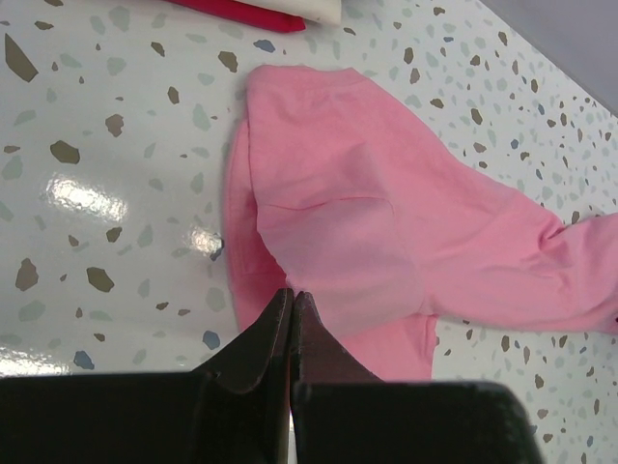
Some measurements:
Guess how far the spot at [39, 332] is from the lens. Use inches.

I'd say 9.7 in.

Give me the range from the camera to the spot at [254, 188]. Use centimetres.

Roughly 30.7 cm from the viewpoint.

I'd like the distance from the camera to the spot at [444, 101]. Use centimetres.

Somewhere near 42.6 cm.

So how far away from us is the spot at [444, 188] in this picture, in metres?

It's roughly 0.397 m from the lens.

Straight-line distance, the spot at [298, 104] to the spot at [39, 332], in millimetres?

Approximately 259 mm.

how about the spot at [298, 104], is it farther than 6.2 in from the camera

Yes

